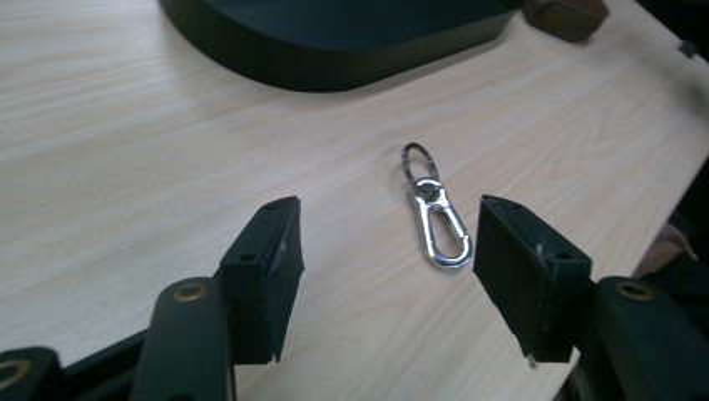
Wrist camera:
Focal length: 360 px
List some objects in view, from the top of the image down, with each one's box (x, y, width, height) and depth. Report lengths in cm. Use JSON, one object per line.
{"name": "black tray", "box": [161, 0, 359, 92], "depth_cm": 17.0}
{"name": "silver carabiner keychain", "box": [401, 142, 72, 129], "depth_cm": 18.6}

